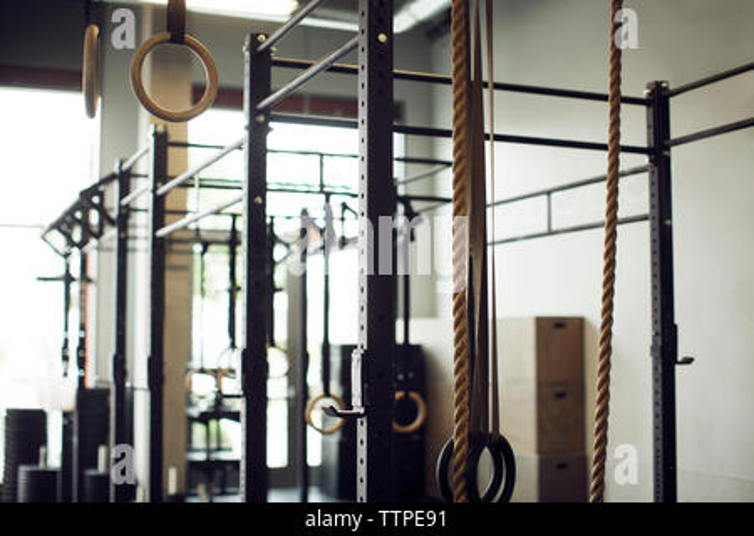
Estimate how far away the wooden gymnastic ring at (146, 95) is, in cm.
259.0
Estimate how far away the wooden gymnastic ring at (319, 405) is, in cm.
423.8
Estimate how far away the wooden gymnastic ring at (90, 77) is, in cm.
279.3
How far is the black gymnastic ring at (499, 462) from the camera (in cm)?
161.0
